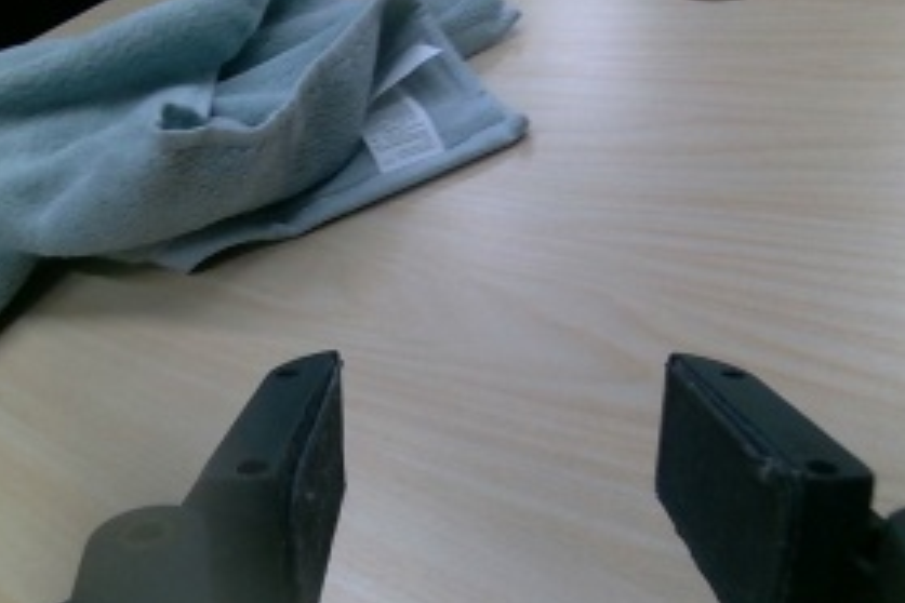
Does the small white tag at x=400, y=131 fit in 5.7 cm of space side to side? yes
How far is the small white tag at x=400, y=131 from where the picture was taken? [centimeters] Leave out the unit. 30.4
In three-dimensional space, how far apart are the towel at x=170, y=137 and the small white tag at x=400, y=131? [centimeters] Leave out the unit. 10.1
